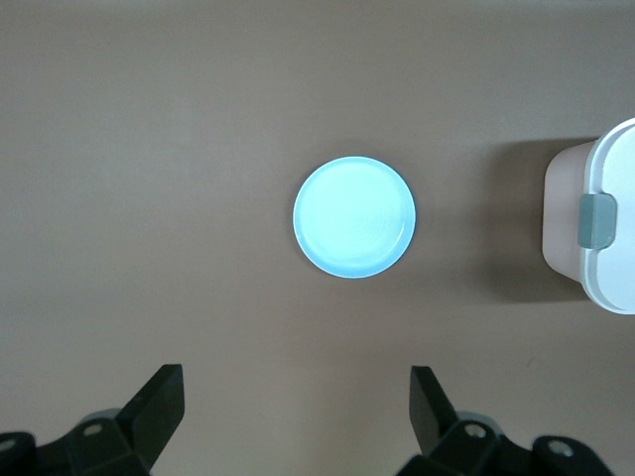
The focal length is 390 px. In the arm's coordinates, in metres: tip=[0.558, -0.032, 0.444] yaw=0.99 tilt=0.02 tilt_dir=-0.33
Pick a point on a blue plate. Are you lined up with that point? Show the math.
Blue plate: at (353, 210)
Where the gripper would land: (312, 251)
Error right in the picture ≈ 0.064 m
Error up in the picture ≈ 0.062 m
Picture right, in the arm's axes = (cos(yaw), sin(yaw)) = (cos(0.99), sin(0.99)) = (0.549, 0.836)
Picture up, in the arm's axes = (-sin(yaw), cos(yaw)) = (-0.836, 0.549)
Move = error right * picture right + error up * picture up = 0.064 * (0.549, 0.836) + 0.062 * (-0.836, 0.549) = (-0.017, 0.088) m
Target = tip + move = (0.558, -0.032) + (-0.017, 0.088) = (0.541, 0.056) m
Length of the move = sqrt((-0.017)^2 + 0.088^2) = 0.090 m
Lined up (within 0.02 m)? 0.090 >= 0.02, so no
